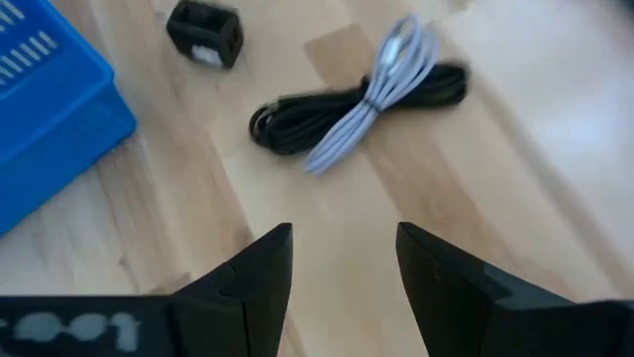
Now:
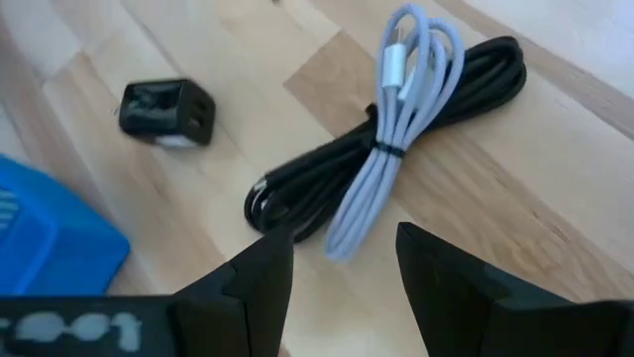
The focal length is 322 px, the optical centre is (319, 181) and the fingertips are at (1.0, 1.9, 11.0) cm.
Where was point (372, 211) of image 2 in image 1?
[346, 143]
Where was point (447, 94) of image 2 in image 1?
[416, 82]
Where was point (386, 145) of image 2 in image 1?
[371, 101]
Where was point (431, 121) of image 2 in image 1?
[402, 99]
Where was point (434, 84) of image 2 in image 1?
[410, 74]
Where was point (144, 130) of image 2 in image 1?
[187, 35]
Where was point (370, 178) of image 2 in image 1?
[352, 121]
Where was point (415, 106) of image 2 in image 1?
[396, 82]
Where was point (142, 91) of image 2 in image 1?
[198, 6]
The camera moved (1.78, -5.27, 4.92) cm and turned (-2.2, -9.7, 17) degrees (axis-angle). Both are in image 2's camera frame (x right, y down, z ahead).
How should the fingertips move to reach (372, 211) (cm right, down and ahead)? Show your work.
Same point in image 1: (346, 143)
Lens distortion: small
Corrected for the turn = (346, 143) rotated by (2.2, 9.7, -17) degrees = (387, 115)
Disparity in y = 115 - 211 = -96 px
Pixels from centre = 115 - 181 = -66 px
Depth = (focal length · move down - pixels from centre · move ahead) / disparity = (322 · (-5.27) - (-66) · 4.92) / (-96) = (-1696.94 - (-324.72)) / (-96) = -1372.22 / (-96) = 14.3 cm
Right of the camera = (x - centre x) · depth / focal length = (372 - 319) · 14.3 / 322 = 2.4 cm
Down from the camera = (y - centre y) · depth / focal length = (211 - 181) · 14.3 / 322 = 1.3 cm
Offset = (right, down, depth) - fingertips = (2.4, 1.3, 14.3) - (1.0, 1.9, 11.0) = (1.4, -0.6, 3.3) cm
Would closing now pinch that exact spot? no
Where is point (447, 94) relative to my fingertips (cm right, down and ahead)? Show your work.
Same point in image 1: (416, 82)
Lens distortion: small
Corrected for the turn = (416, 82) rotated by (2.2, 9.7, -17) degrees = (442, 28)
Disparity in y = 28 - 94 = -66 px
Pixels from centre = 28 - 181 = -153 px
Depth = (focal length · move down - pixels from centre · move ahead) / disparity = (322 · (-5.27) - (-153) · 4.92) / (-66) = (-1696.94 - (-752.76)) / (-66) = -944.18 / (-66) = 14.3 cm
Right of the camera = (x - centre x) · depth / focal length = (447 - 319) · 14.3 / 322 = 5.7 cm
Down from the camera = (y - centre y) · depth / focal length = (94 - 181) · 14.3 / 322 = -3.9 cm
Offset = (right, down, depth) - fingertips = (5.7, -3.9, 14.3) - (1.0, 1.9, 11.0) = (4.7, -5.8, 3.3) cm
Would closing now pinch that exact spot? no
